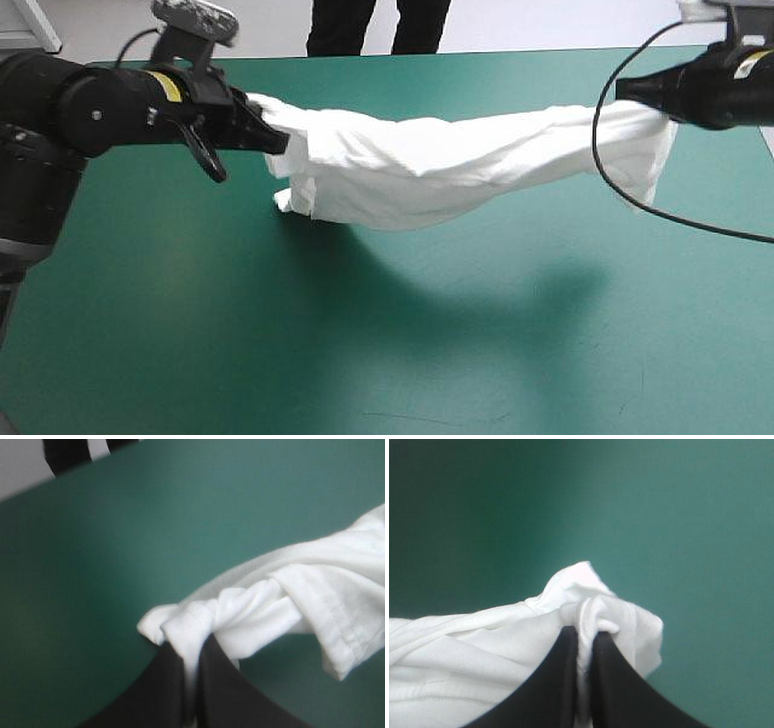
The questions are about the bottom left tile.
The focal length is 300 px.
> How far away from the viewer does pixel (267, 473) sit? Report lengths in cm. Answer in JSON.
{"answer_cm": 53.3}
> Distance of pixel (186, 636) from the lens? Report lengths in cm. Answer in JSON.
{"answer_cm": 10.2}
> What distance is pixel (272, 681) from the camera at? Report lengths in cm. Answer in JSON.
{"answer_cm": 39.9}
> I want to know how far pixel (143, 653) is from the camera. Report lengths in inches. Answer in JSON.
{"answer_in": 17.2}
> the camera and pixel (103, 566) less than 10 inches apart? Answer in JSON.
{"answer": false}
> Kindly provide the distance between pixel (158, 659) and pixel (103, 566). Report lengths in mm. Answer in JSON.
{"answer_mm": 422}
